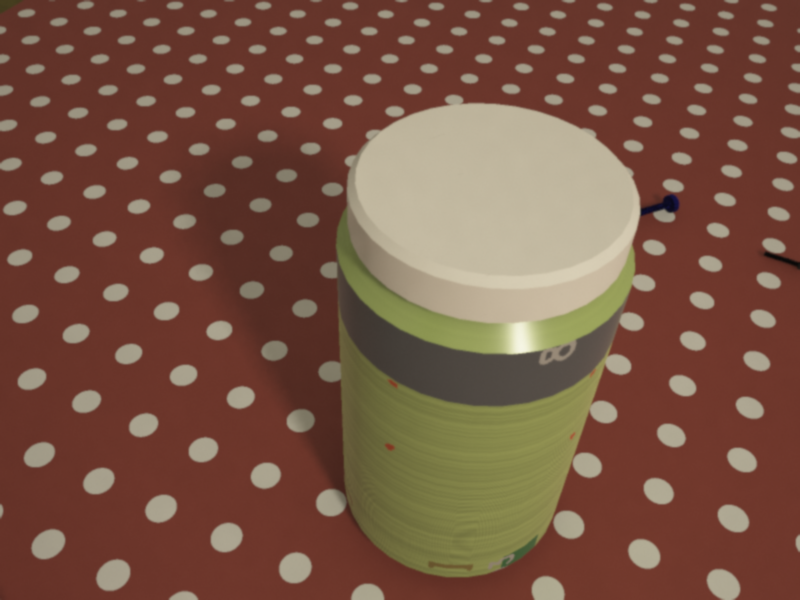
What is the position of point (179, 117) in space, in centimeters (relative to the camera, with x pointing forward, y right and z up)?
(45.9, -12.8, 10.6)

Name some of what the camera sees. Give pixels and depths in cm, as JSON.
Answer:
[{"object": "bolt", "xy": [665, 204], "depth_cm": 40.7}]

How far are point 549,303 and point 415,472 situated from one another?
0.07 m

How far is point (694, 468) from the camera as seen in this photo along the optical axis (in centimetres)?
30.5

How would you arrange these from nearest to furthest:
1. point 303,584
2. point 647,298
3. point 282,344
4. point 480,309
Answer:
point 480,309 → point 303,584 → point 282,344 → point 647,298

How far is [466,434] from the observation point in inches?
8.10

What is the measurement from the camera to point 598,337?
193mm

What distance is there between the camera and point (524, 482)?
22.8cm

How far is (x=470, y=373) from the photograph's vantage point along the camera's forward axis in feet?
0.62

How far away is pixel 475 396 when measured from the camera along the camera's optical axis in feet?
0.64

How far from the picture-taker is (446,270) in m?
0.17

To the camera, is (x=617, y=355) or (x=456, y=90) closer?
(x=617, y=355)

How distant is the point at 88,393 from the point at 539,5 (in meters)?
0.42

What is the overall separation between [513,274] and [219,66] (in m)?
0.38

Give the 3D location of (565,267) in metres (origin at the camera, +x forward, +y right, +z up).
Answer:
(0.174, 0.036, 0.007)

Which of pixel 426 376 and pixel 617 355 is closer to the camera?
pixel 426 376

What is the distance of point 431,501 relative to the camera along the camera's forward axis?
233 millimetres

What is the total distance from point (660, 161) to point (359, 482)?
0.28 metres
